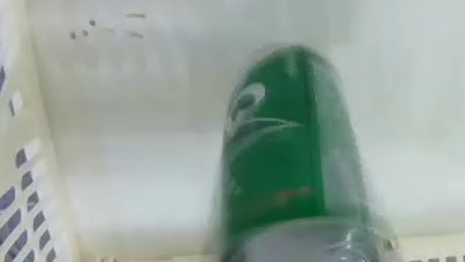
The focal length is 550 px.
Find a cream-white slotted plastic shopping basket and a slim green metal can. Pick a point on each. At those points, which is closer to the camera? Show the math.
Cream-white slotted plastic shopping basket: at (399, 0), depth: about 24.2 cm
Slim green metal can: at (287, 167), depth: about 16.6 cm
Comparison: 16.6 < 24.2
Closer: slim green metal can
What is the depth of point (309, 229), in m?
0.144
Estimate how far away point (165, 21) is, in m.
0.237
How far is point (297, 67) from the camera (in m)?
0.227
